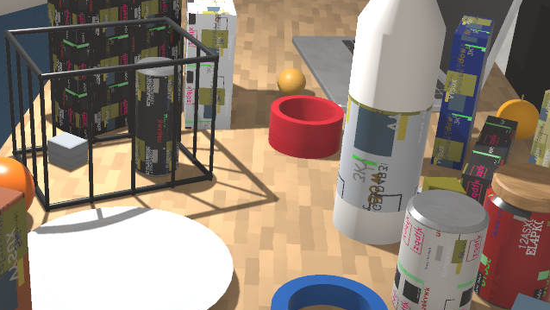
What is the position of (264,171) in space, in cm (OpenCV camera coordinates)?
(-1.3, 2.0, 100.9)

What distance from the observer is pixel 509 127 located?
109.7 centimetres

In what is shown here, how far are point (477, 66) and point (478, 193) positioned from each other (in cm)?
15.5

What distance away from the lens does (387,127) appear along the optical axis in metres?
0.82

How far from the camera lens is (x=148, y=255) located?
0.82 m

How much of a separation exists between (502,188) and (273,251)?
0.24m

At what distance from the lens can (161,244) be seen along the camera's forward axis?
83.7 cm

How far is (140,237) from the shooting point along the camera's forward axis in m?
0.84

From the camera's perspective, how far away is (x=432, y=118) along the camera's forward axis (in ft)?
3.94

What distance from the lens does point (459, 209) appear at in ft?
2.41

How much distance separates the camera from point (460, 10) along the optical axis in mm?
1310

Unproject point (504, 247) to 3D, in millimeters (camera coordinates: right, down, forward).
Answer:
(214, 86, 762)

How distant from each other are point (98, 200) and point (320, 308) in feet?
0.95

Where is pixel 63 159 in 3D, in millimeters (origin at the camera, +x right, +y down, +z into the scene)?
(-249, 5, 972)

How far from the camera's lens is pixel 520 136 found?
3.722 feet
